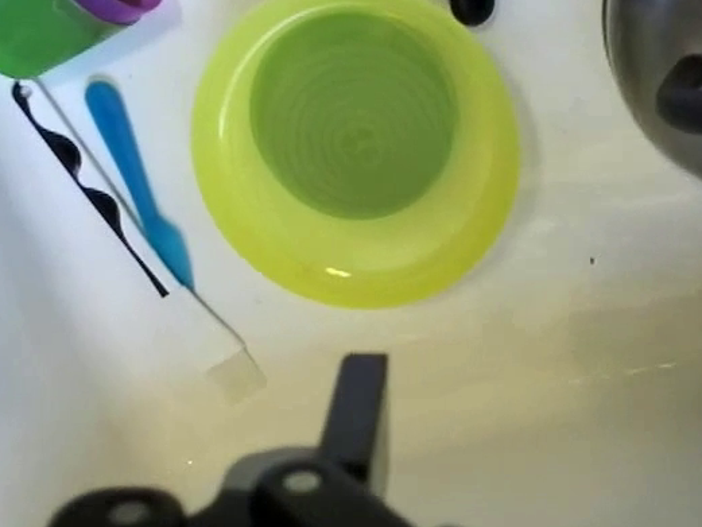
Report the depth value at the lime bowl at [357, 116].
Roughly 22.3in.
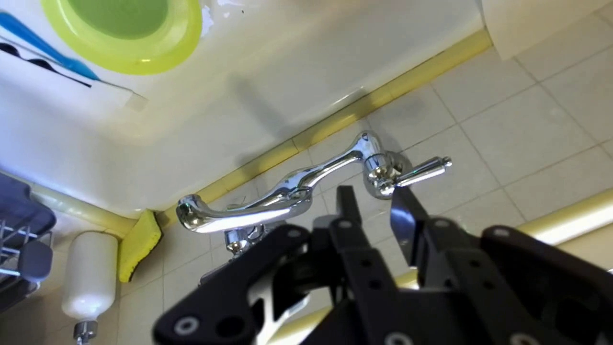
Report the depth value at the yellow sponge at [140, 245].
Roughly 24.8in.
